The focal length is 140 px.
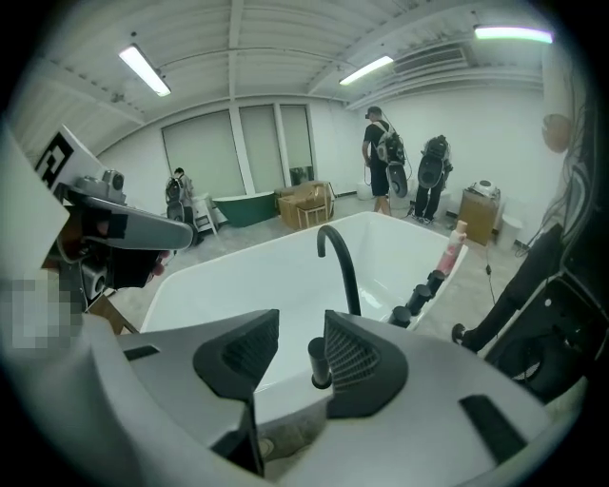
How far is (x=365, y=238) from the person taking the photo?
109.0cm

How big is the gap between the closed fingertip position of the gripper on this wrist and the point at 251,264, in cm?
80.4

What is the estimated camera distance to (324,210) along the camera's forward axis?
7.949 feet

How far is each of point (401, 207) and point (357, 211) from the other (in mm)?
1057

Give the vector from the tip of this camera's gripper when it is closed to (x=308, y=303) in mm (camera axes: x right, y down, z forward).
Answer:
(59, 419, 892)

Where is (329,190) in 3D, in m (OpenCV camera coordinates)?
(0.487, -0.853, 2.397)

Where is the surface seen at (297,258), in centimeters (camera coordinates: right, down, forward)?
(-2.9, 12.5, 95.2)

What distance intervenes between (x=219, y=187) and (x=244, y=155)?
1.011m

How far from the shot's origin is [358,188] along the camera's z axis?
385.4 cm

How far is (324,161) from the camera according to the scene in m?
3.807

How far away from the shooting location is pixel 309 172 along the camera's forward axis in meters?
4.068

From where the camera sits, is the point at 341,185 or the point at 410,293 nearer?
the point at 410,293

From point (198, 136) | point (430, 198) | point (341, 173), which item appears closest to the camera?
point (430, 198)

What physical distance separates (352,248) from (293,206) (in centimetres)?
150.4

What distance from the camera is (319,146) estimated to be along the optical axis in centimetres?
360.1

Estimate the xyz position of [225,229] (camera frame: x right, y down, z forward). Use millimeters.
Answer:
(-1765, -232, 3118)

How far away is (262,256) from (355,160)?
453.9cm

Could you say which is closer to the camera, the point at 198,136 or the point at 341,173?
the point at 198,136

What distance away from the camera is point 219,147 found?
2.816 metres

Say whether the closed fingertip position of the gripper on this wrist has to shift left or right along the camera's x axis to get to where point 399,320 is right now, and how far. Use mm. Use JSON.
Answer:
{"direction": "right", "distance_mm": 212}

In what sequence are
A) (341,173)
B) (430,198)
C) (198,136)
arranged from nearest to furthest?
(430,198)
(198,136)
(341,173)

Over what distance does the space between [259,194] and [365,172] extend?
326.6 cm

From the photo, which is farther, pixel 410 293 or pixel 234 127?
pixel 234 127

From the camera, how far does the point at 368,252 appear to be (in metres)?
1.083

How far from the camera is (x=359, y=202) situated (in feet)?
12.368

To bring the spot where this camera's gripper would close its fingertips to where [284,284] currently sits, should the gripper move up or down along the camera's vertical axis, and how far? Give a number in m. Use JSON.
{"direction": "down", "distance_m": 0.257}

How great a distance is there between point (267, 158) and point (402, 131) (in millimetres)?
3441
